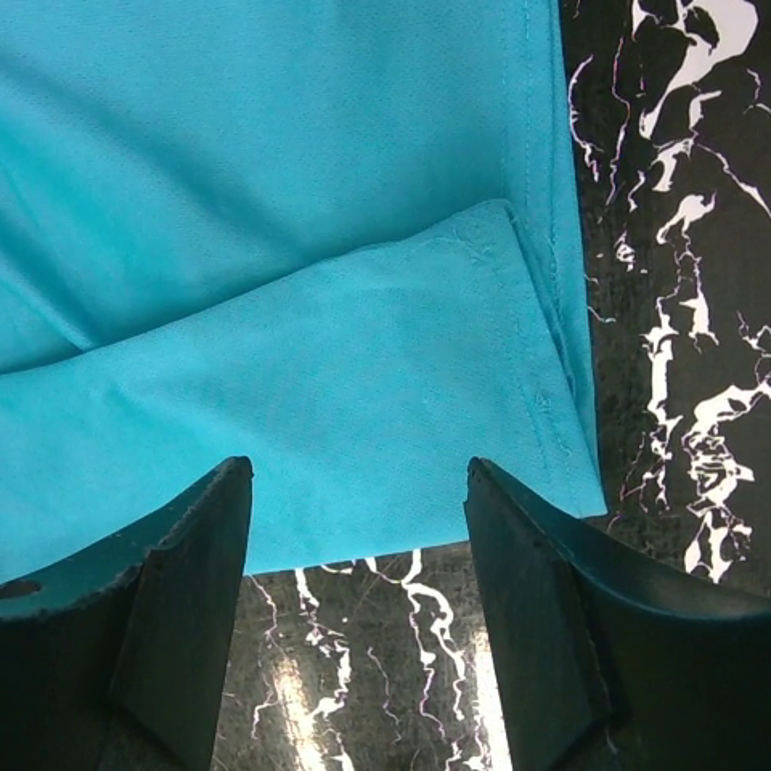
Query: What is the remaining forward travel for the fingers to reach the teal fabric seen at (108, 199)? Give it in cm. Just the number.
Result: 12.0
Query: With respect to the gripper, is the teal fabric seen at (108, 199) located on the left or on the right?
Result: left
